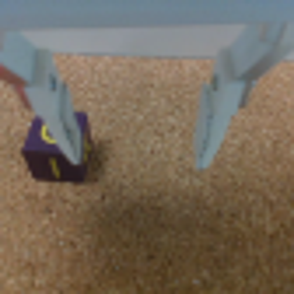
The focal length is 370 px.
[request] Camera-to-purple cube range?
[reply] ~0.23 m.
